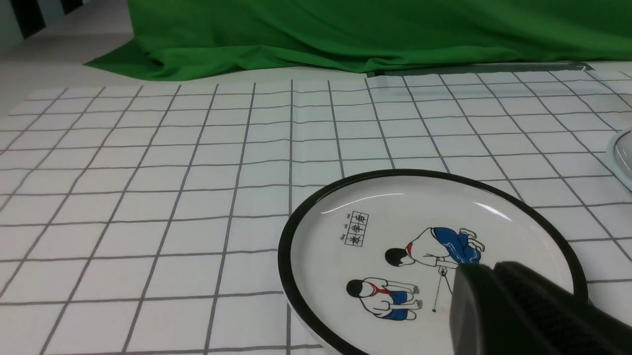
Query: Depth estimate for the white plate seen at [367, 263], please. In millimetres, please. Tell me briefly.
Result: The distance from the camera to the white plate seen at [367, 263] is 299 millimeters.
